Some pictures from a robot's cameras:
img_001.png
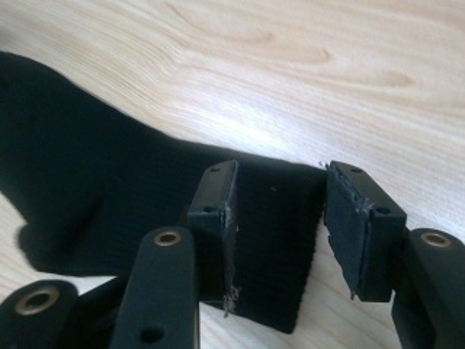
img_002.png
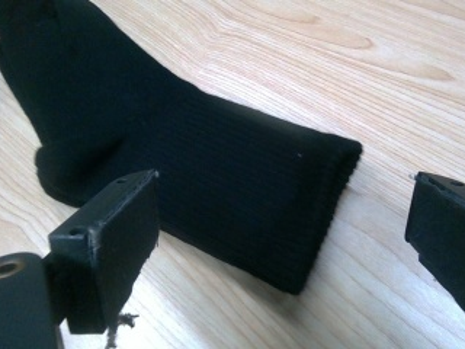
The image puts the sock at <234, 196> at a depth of 0.148 m.
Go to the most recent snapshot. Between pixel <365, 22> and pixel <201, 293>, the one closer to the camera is pixel <201, 293>.
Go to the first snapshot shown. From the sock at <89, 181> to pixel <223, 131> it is 0.082 m.
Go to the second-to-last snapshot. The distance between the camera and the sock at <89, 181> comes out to 0.185 m.
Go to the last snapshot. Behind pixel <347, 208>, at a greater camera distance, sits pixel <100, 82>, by 0.050 m.
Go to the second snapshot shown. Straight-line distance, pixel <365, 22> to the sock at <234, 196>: 0.152 m.
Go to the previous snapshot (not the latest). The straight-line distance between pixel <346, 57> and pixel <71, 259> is 0.195 m.
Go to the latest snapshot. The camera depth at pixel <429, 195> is 0.084 m.
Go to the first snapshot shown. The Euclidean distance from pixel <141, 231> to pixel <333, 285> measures 0.097 m.
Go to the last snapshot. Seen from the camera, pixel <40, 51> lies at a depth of 0.216 m.
